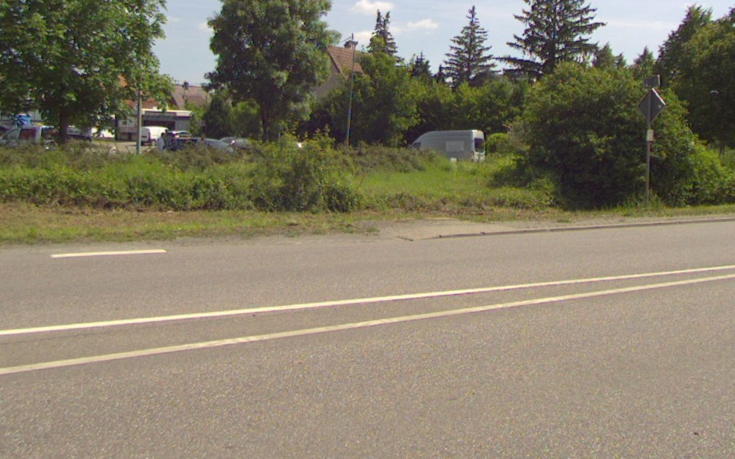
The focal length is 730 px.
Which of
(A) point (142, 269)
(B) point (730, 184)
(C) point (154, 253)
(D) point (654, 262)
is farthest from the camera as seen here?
(B) point (730, 184)

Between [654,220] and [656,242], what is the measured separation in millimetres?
3778

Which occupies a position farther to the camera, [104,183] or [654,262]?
[104,183]

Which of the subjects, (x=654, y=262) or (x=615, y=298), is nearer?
(x=615, y=298)

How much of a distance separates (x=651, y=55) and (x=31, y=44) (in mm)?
37731

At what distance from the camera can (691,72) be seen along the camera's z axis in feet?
122

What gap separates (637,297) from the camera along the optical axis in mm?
7678

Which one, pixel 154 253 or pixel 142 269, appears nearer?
pixel 142 269

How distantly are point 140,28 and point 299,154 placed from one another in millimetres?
7107

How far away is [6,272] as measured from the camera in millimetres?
8052

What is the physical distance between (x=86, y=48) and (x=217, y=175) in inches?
245

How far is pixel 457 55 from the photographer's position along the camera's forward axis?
76.9 metres

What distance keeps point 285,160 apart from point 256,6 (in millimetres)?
11501

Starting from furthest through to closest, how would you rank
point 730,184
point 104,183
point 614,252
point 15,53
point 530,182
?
point 730,184 > point 530,182 > point 15,53 > point 104,183 > point 614,252

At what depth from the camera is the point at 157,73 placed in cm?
2284

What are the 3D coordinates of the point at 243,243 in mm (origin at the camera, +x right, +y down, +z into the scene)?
(-1794, 199, 10528)

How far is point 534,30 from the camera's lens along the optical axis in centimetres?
6954

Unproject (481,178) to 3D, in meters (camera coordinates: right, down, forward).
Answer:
(4.02, -1.78, 26.85)

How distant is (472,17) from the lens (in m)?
74.8

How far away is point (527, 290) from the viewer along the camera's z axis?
8.04 metres

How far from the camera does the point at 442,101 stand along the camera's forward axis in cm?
5402

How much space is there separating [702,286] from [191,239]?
686cm

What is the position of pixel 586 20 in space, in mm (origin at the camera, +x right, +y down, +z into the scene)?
(20310, -18888, 69568)
